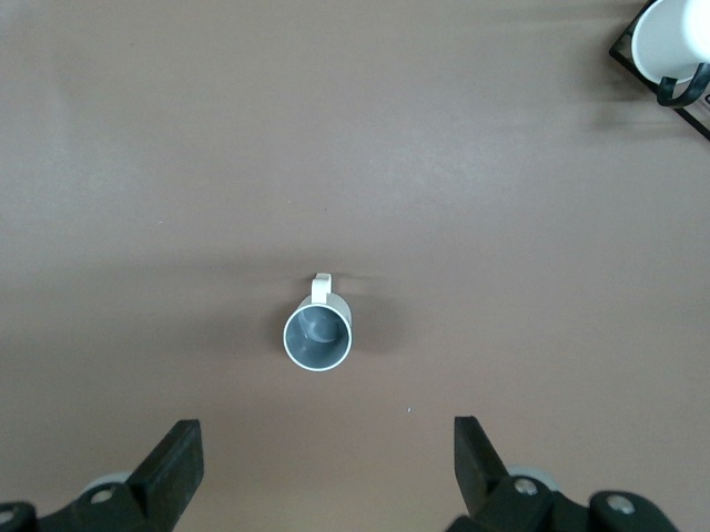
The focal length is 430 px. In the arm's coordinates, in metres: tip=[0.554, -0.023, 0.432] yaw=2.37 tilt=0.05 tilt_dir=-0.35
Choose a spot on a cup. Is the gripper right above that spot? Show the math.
Cup: pixel (320, 333)
Spot straight below the gripper: (360, 268)
Offset right in the picture ≈ -0.056 m
Offset up in the picture ≈ -0.089 m
Picture right, in the arm's axes = (cos(yaw), sin(yaw)) = (cos(2.37), sin(2.37)) = (-0.717, 0.697)
Picture up, in the arm's axes = (-sin(yaw), cos(yaw)) = (-0.697, -0.717)
Move = offset right × picture right + offset up × picture up = -0.056 × (-0.717, 0.697) + (-0.089) × (-0.697, -0.717) = (0.102, 0.025) m
Goal = tip + move = (0.554, -0.023) + (0.102, 0.025) = (0.656, 0.002) m
Length of the move = √(0.102² + 0.025²) = 0.105 m
Lined up (within 0.02 m)? 0.105 ≥ 0.02, so no
